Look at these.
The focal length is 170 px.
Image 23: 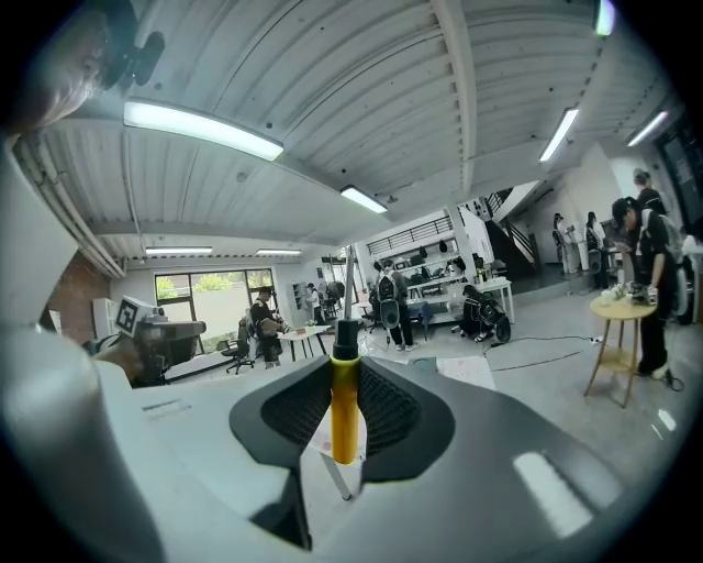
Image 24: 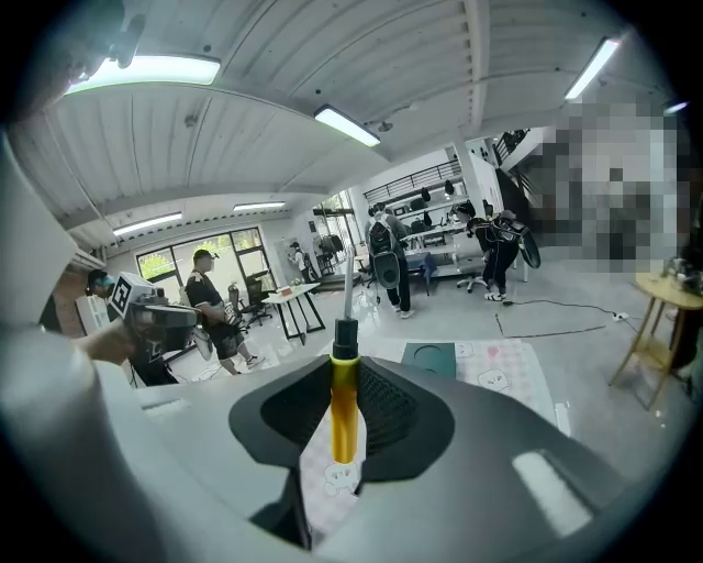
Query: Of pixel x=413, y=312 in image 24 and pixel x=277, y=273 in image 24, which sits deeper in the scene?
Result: Pixel x=277, y=273 in image 24
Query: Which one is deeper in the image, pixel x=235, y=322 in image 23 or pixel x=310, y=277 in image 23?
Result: Pixel x=310, y=277 in image 23
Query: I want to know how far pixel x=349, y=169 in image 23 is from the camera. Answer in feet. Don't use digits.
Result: Seven feet
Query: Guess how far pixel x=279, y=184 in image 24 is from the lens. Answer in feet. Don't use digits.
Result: Eleven feet
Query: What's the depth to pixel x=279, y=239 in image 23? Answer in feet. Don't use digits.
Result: Twelve feet
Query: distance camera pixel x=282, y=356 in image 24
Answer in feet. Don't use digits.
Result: Seven feet
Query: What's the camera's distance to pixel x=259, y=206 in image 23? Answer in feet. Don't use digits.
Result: Eight feet
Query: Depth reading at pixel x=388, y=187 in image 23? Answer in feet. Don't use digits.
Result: Nine feet
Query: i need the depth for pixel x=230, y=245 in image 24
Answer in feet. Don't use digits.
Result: Fifteen feet
